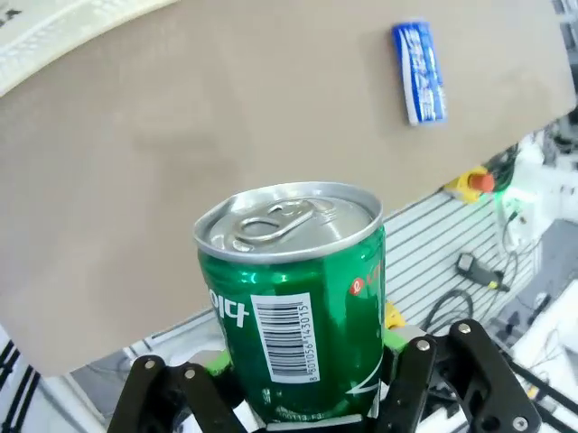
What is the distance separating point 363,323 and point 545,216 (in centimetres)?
76.6

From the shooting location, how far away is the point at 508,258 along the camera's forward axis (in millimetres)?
734

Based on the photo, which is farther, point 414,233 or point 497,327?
point 497,327

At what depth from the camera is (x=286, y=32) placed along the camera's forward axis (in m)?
0.331

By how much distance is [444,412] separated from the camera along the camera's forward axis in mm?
660

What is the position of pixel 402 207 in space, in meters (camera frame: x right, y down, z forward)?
(0.156, -0.021, 0.434)

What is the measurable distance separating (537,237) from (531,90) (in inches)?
15.13

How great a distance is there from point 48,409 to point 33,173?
1.647 metres

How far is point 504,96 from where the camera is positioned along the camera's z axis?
45.6 cm

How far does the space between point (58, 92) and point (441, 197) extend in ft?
2.202

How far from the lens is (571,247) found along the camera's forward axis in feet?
7.389

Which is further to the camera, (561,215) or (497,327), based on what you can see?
(497,327)

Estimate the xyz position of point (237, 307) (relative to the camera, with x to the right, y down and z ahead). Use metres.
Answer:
(-0.015, 0.024, 0.090)

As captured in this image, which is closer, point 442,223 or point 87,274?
point 87,274

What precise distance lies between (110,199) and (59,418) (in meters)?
1.684

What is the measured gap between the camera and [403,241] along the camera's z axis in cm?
61.8

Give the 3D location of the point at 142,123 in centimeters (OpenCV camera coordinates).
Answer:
(-15.5, -10.4, 30.9)

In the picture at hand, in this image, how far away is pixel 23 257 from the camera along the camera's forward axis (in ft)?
0.960

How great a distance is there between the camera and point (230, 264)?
8.6cm

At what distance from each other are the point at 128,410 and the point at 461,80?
537mm

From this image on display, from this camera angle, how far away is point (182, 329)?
506mm

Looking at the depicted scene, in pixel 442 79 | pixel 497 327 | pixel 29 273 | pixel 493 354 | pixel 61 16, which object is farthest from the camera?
pixel 497 327

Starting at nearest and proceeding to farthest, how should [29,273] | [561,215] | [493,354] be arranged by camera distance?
[493,354] → [29,273] → [561,215]
